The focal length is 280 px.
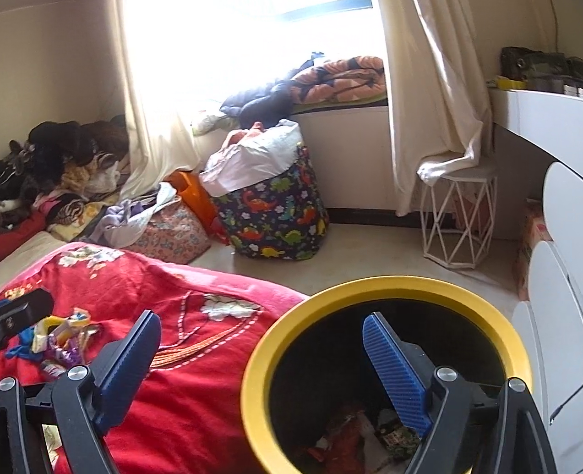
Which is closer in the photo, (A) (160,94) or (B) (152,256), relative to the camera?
(B) (152,256)

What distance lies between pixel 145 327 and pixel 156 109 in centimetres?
186.4

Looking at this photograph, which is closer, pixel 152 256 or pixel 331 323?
pixel 331 323

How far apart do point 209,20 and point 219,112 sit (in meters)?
1.07

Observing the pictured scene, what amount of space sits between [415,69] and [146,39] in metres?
1.67

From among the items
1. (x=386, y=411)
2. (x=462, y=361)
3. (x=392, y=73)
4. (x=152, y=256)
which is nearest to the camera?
(x=462, y=361)

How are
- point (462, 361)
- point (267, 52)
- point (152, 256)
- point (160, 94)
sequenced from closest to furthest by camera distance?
point (462, 361) < point (152, 256) < point (160, 94) < point (267, 52)

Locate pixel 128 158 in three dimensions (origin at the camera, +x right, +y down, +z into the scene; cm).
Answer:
(-109.0, -54.0, 162.5)

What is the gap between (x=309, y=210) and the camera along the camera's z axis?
4.271 feet

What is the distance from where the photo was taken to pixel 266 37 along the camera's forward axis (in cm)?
182.1

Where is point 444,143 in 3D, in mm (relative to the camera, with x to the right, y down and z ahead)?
(667, -399, 1035)

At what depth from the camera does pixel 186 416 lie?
0.22 m

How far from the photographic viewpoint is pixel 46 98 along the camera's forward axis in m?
1.51

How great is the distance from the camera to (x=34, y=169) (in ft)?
3.76

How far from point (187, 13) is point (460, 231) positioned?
2.42 m

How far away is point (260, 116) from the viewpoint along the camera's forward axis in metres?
1.38

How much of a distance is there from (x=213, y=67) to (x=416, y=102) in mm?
1522

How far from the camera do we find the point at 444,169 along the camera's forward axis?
0.92m

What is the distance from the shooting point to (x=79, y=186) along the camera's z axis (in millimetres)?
1368

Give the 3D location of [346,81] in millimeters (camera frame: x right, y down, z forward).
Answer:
(285, -756, 1208)

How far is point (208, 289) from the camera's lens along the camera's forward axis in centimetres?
37.5

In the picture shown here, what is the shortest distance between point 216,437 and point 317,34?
7.427 feet
